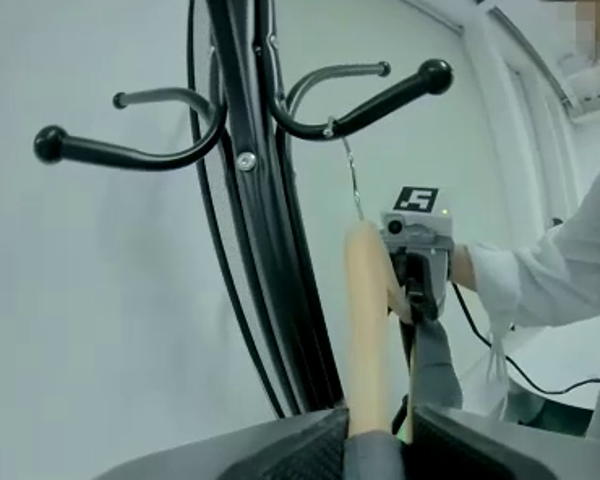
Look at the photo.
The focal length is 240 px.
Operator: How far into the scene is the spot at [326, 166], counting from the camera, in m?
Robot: around 0.746 m
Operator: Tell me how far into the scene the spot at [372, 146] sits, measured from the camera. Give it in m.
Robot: around 0.820 m
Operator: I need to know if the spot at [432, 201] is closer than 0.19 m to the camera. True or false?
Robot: false
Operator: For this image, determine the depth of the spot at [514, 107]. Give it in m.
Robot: around 1.096 m
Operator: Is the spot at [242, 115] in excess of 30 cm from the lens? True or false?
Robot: false
